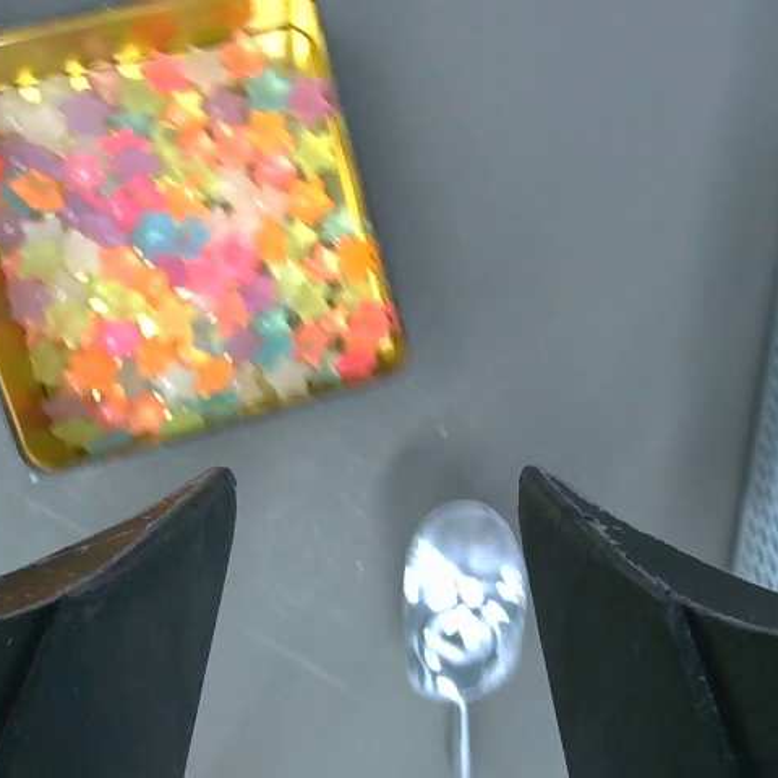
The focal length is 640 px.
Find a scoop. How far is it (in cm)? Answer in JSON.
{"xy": [465, 592], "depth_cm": 30.8}
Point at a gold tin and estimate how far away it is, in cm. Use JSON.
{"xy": [73, 44], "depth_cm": 26.2}
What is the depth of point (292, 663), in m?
0.340
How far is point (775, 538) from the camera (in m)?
0.316
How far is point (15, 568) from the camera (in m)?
0.315
